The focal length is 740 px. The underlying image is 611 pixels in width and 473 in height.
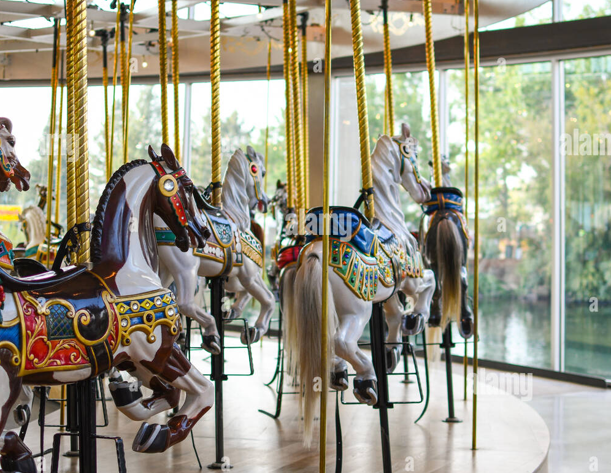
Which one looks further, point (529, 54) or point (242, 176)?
point (529, 54)

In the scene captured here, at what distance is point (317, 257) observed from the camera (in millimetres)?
3844

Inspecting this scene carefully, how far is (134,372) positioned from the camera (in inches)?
109

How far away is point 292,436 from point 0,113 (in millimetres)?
9226

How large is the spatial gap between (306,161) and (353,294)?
6.87ft

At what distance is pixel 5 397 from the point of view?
238 cm

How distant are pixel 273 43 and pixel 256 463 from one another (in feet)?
19.1

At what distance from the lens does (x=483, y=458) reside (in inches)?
176

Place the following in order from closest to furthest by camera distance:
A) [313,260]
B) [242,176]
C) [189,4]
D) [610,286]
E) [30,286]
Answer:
1. [30,286]
2. [313,260]
3. [242,176]
4. [189,4]
5. [610,286]

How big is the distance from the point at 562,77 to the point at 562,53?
0.30 meters

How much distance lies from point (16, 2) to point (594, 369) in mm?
7323

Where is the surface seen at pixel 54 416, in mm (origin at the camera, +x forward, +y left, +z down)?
(5612, 1887, 1355)

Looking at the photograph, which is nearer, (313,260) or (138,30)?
(313,260)

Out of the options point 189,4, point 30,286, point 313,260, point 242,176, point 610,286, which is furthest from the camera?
point 610,286

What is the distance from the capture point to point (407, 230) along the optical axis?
4.61 m

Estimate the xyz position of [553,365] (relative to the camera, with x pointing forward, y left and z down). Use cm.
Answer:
(891, -299, 156)

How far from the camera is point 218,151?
445 centimetres

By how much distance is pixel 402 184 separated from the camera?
4.84 meters

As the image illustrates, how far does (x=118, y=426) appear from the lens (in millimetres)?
5333

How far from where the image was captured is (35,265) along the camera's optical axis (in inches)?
129

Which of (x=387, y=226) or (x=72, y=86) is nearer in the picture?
(x=72, y=86)

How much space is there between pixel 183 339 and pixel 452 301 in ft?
6.78

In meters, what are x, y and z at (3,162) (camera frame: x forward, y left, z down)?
(3.55, 1.43, -0.35)
